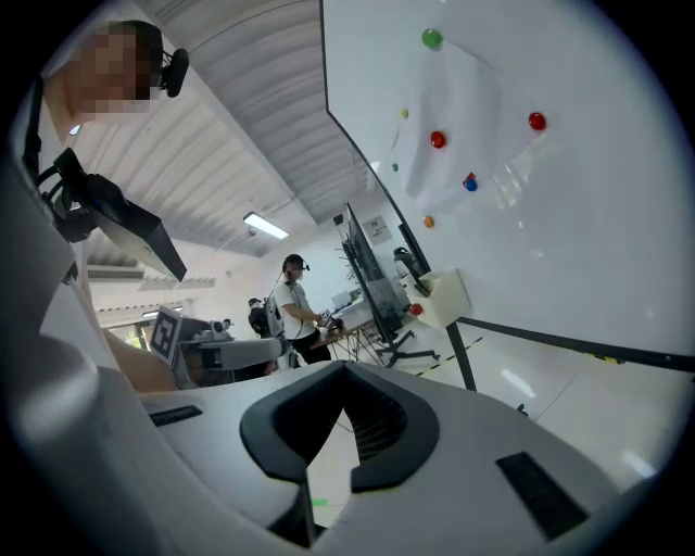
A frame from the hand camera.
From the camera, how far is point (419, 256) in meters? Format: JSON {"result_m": 0.50}
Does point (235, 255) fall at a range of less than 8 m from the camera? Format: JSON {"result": true}
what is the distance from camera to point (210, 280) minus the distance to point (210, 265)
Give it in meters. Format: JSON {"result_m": 0.57}
